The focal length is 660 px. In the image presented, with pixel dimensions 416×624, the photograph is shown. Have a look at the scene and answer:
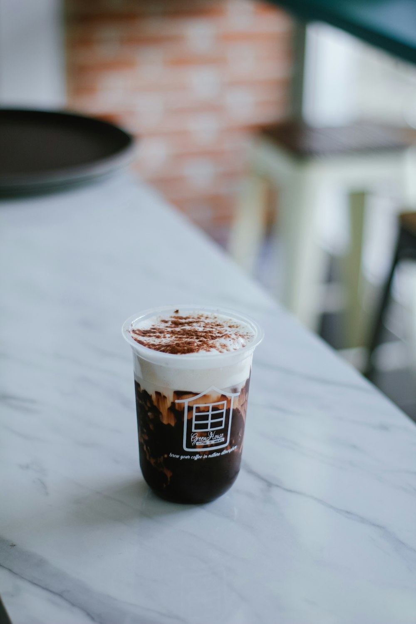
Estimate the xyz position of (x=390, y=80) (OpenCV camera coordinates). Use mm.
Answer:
(862, -1096, 3133)

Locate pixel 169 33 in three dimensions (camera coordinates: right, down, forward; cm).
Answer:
(-16, -116, 276)

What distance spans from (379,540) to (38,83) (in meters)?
2.54

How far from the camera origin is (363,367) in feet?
6.86

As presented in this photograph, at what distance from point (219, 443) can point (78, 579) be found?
15 cm

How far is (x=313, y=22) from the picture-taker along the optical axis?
1.79 meters

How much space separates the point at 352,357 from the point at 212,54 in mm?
1463

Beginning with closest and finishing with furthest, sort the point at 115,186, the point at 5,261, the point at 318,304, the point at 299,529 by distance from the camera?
the point at 299,529 < the point at 5,261 < the point at 115,186 < the point at 318,304

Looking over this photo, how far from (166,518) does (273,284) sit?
225 centimetres

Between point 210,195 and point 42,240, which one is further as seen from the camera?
point 210,195

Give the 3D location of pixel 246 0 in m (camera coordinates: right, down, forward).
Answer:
(0.15, -1.23, 2.62)

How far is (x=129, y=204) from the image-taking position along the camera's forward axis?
1.24m

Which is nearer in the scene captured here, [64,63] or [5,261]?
[5,261]

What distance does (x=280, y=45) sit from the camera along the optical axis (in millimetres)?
2932

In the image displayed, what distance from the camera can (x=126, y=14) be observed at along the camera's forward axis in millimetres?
2664

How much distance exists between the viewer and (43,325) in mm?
865

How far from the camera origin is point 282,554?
1.73 ft

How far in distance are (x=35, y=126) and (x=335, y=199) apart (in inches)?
81.0

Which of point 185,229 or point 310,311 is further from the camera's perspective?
point 310,311

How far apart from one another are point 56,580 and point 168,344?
198 mm

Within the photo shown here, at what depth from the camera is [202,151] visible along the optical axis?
3004 mm

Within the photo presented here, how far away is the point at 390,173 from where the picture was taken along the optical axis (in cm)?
203

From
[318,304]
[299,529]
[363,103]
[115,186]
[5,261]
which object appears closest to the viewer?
[299,529]
